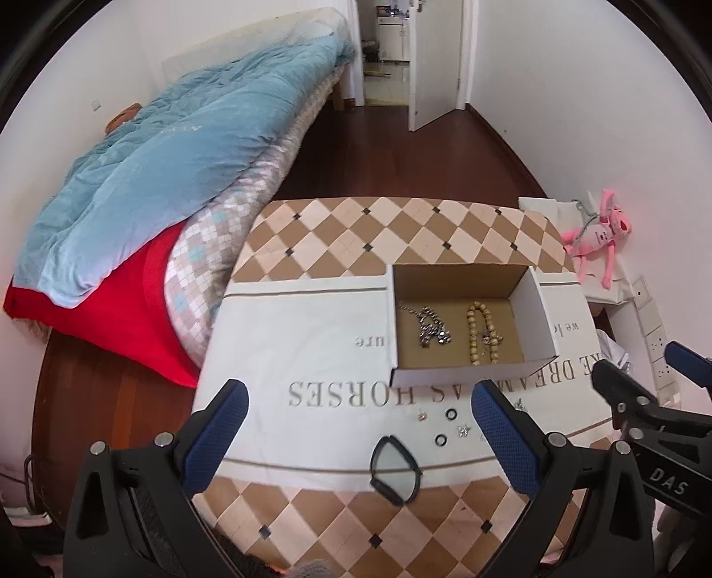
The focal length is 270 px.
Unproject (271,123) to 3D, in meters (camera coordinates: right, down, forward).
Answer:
(-0.203, -0.419, 0.518)

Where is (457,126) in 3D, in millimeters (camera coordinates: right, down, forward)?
(733, -1300, 1625)

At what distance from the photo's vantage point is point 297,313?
35.8 centimetres

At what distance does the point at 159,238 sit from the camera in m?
0.376

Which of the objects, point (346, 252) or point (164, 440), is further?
point (346, 252)

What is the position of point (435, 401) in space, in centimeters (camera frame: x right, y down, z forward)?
(8.7, 11.3, 28.7)

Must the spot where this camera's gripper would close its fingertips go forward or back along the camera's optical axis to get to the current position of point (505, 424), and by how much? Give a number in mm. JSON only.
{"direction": "back", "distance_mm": 54}

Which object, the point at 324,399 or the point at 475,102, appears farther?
the point at 475,102

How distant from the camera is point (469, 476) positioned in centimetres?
23.6

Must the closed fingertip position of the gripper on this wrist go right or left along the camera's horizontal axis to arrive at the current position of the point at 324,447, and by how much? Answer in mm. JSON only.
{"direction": "left", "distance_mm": 37}

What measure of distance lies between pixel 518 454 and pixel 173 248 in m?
0.505

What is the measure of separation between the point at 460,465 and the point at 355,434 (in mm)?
123

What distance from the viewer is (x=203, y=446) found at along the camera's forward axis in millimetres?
66

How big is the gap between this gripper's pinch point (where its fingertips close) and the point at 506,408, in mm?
72

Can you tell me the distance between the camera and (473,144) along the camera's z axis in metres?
1.474

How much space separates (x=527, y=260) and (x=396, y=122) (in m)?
1.784

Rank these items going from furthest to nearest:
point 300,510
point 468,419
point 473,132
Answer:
point 473,132
point 468,419
point 300,510

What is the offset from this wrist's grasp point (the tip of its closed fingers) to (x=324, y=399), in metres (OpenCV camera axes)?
(-0.039, 0.077, 0.166)

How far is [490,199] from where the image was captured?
116.8 cm

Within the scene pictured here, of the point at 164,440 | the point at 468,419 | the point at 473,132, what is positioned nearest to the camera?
the point at 164,440

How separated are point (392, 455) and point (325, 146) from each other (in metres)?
1.689

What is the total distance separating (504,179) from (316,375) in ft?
4.917

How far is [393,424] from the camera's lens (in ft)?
0.909

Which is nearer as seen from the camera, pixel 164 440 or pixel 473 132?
pixel 164 440

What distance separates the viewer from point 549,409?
26.2cm

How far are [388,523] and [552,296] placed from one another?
15.08 inches

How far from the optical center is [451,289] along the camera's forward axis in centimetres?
33.4
